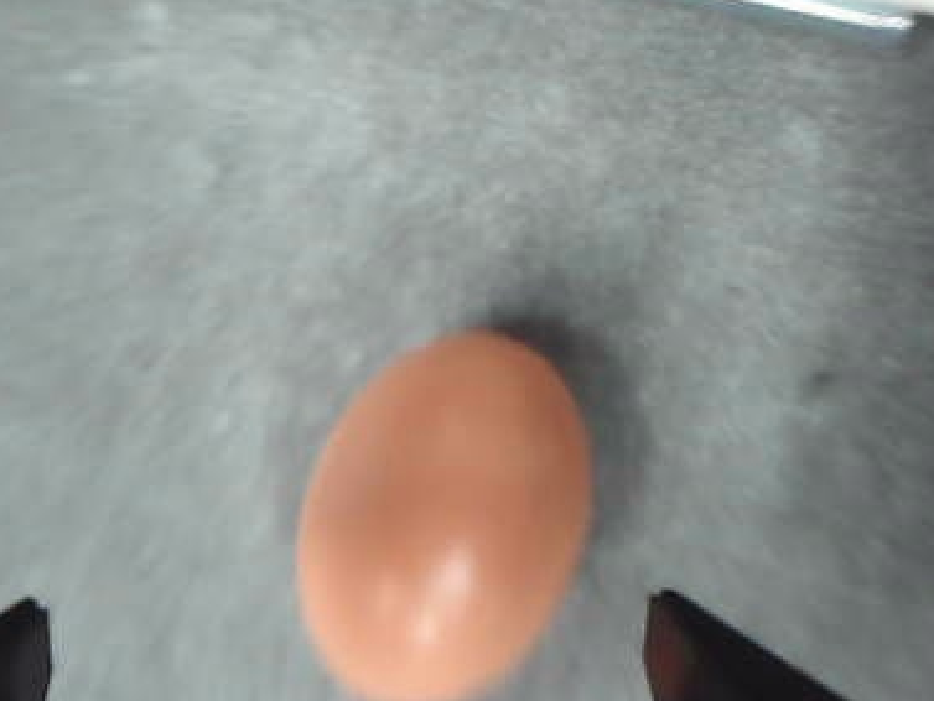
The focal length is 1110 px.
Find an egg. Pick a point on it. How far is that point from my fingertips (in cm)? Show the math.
Where the fingertips would meet: at (355, 631), depth ≈ 12.3 cm
Egg: at (444, 516), depth ≈ 16.1 cm
Ahead = object depth - fingertip depth = 16.1 - 12.3 = 3.8 cm
Right of the fingertips ≈ 1.3 cm
Down from the fingertips ≈ -0.8 cm
Total distance = √(ahead² + right² + down²) = √(3.8² + 1.3² + (-0.8)²) = 4.1 cm
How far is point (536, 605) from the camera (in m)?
0.164
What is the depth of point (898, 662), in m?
0.175
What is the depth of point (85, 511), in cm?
21.3
